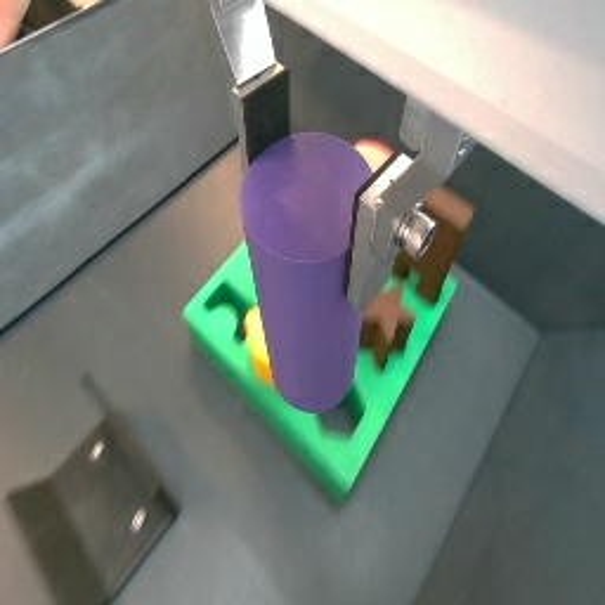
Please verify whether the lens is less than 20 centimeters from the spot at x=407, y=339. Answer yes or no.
No.
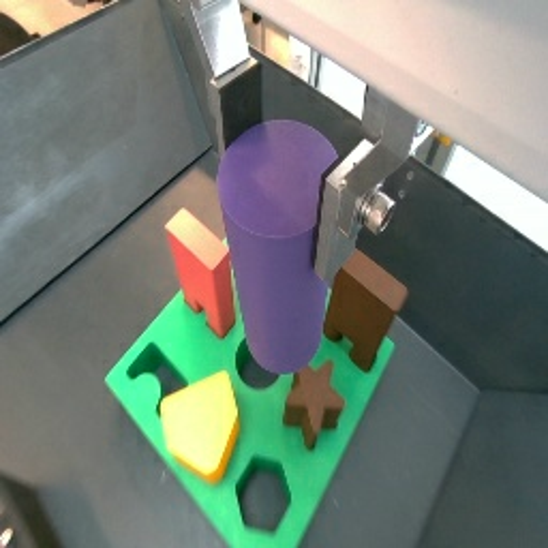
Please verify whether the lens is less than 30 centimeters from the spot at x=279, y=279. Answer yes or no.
Yes.
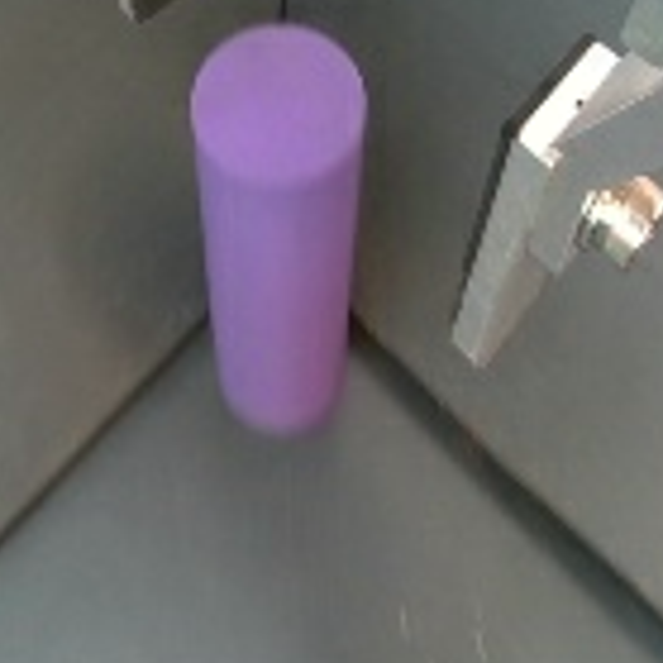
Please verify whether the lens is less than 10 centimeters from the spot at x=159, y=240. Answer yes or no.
No.
